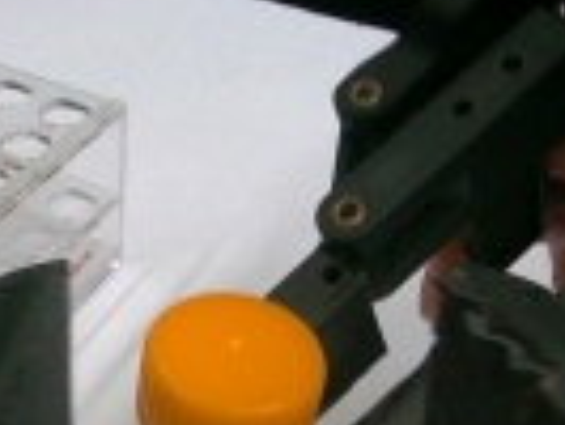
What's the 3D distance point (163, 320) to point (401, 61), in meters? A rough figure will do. roughly 0.07 m
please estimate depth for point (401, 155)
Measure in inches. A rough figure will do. roughly 6 in
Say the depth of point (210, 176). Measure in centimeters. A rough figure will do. roughly 42 cm
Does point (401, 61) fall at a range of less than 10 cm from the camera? no
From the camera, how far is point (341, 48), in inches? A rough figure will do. roughly 21 in
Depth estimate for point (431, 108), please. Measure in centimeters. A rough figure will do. roughly 16 cm
